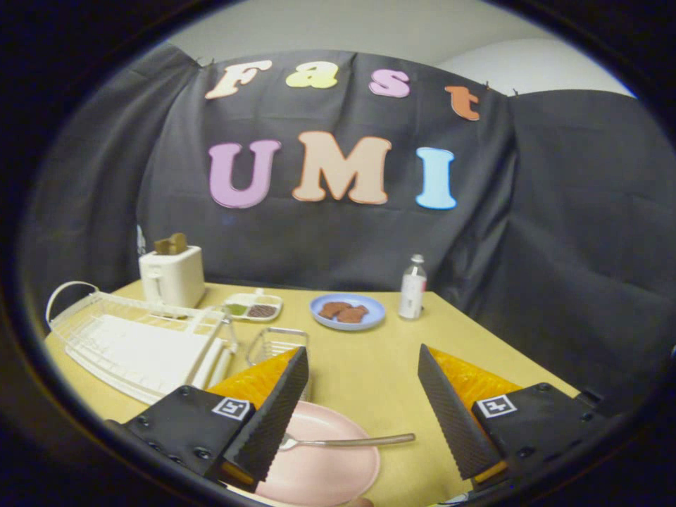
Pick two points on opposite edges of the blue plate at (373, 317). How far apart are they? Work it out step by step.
Actual size ≈ 19.7 cm
Edges: (311, 312), (384, 312)
Size in pixels = 384 − 311 = 73 px
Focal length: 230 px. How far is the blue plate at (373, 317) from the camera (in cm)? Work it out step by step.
Depth = focal length × actual size ÷ size in pixels = 230 × 19.7 ÷ 73 = 62.1 cm
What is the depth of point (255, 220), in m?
0.817
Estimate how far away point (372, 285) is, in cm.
96.3
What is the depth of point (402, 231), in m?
0.960
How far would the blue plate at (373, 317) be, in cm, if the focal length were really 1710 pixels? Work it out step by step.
Depth = focal length × actual size ÷ size in pixels = 1710 × 19.7 ÷ 73 = 461.5 cm
